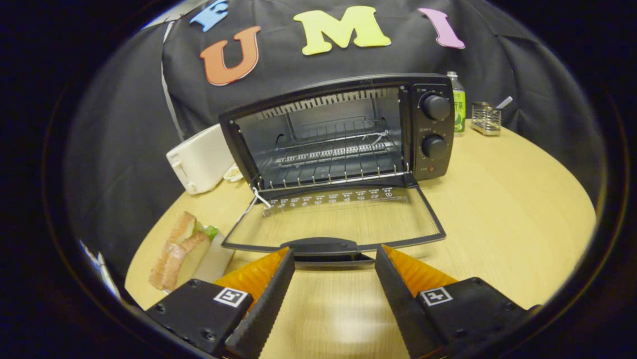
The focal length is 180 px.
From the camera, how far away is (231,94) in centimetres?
61.7

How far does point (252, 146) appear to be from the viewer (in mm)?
273

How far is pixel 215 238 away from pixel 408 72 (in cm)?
76.2

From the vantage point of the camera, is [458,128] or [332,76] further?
[332,76]

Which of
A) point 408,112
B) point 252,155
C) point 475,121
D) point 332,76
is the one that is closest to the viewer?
point 408,112

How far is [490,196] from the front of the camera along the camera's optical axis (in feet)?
0.568

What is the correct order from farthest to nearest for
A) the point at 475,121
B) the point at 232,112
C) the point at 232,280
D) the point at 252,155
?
the point at 475,121 → the point at 252,155 → the point at 232,112 → the point at 232,280

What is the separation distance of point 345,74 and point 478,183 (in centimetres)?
57.3

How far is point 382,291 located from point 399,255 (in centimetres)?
6.0

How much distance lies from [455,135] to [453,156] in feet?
0.429

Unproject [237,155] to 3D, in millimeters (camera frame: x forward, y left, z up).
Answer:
(255, 121, 41)

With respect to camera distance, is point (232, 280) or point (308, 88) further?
point (308, 88)

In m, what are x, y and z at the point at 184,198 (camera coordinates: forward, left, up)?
(0.477, 0.437, -0.064)

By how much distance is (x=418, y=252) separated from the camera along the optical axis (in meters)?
0.156

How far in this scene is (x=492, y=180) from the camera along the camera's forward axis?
0.196 metres

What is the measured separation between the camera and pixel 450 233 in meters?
0.159

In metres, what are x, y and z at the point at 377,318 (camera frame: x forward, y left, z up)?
(0.106, -0.046, -0.136)

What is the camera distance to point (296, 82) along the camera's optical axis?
58.2 centimetres

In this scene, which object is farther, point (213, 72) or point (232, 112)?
point (213, 72)

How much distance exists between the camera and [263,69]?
562 millimetres

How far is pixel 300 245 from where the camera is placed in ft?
0.537

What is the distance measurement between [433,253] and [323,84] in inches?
9.57

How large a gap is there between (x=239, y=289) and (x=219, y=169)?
46.9 cm
